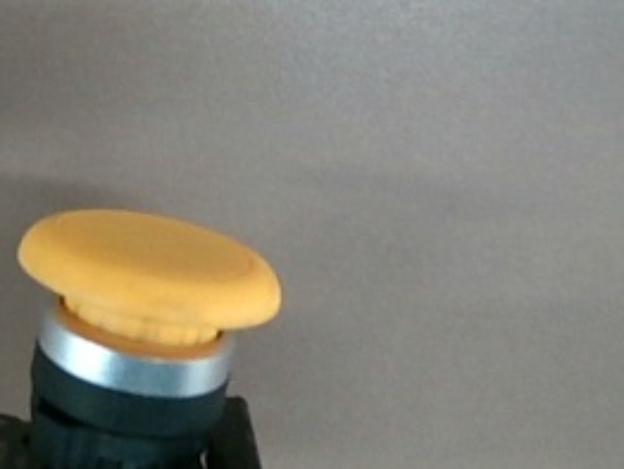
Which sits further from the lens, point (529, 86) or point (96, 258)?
point (529, 86)
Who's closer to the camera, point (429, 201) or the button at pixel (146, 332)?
button at pixel (146, 332)
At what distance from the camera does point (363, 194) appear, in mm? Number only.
209
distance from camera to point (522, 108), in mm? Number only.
211
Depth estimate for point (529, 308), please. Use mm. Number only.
224
